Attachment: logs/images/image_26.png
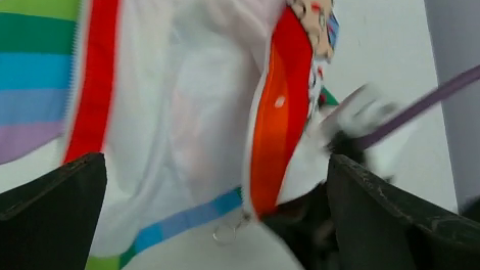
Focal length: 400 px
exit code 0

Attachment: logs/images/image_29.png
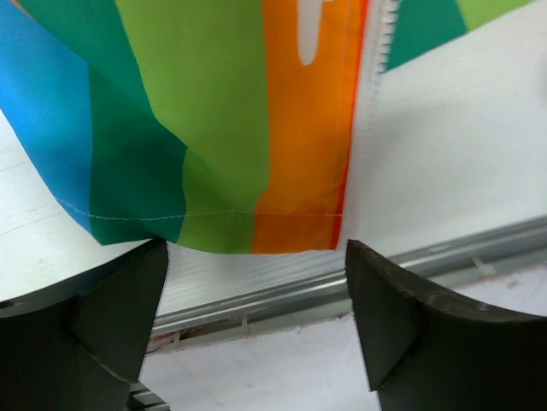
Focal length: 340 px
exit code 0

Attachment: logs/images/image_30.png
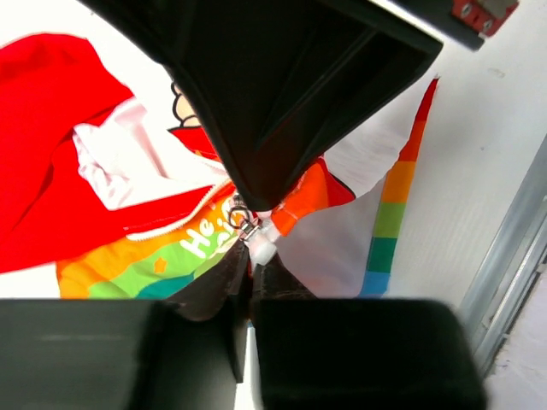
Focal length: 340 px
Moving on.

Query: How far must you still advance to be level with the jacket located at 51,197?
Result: 15.8 centimeters
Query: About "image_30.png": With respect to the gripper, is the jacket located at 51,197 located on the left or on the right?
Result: left
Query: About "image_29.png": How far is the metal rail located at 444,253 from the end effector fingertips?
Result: 11.7 centimeters
